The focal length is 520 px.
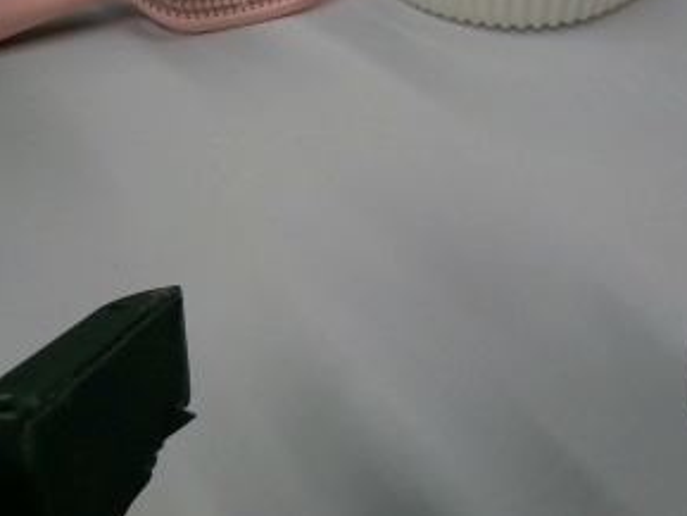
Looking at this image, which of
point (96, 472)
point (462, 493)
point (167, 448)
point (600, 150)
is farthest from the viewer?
point (600, 150)

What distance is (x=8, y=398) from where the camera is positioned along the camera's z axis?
59 mm

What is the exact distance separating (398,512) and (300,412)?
1.46 inches

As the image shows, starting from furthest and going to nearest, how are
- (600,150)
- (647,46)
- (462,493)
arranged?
(647,46), (600,150), (462,493)

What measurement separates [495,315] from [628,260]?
1.79 inches

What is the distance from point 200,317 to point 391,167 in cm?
8.6

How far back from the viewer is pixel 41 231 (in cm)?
21.0

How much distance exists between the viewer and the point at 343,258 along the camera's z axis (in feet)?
0.568

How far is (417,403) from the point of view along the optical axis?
0.138 m

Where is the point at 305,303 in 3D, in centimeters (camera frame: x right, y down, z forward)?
(-1.2, 1.4, 16.5)

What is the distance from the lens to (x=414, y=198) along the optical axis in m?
0.183

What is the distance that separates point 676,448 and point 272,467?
10.1 cm

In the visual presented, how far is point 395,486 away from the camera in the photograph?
0.126 meters

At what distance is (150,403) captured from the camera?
7.4cm

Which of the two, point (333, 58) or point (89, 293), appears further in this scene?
point (333, 58)

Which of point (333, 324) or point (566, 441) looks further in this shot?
point (333, 324)

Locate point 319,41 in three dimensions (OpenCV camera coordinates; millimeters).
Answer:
(-11, -108, 260)

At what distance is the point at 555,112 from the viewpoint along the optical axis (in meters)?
0.197

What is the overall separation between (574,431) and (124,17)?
32.1cm

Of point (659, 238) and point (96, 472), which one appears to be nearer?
point (96, 472)

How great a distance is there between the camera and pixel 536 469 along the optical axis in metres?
0.121

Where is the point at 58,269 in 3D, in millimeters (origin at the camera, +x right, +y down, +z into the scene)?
(-102, 4, 195)
